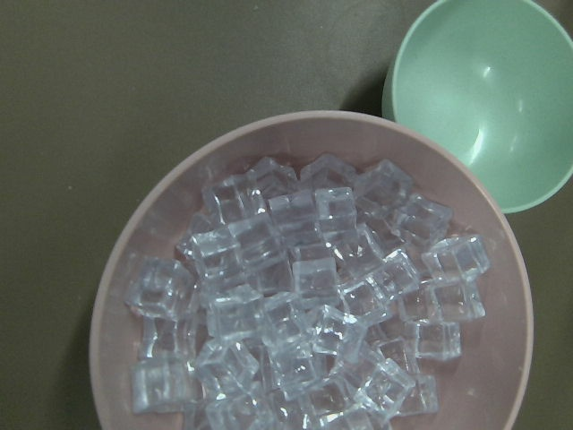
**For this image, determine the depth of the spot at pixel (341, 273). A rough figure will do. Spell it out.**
Twenty-three centimetres.

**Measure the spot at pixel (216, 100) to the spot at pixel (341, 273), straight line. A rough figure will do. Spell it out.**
Fourteen centimetres.

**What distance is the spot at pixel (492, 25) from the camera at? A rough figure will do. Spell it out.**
Twenty-seven centimetres.

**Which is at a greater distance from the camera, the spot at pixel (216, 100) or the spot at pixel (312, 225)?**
The spot at pixel (216, 100).

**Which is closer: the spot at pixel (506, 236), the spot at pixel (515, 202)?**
The spot at pixel (506, 236).

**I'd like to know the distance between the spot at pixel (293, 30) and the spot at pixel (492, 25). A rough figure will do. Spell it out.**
Thirteen centimetres.

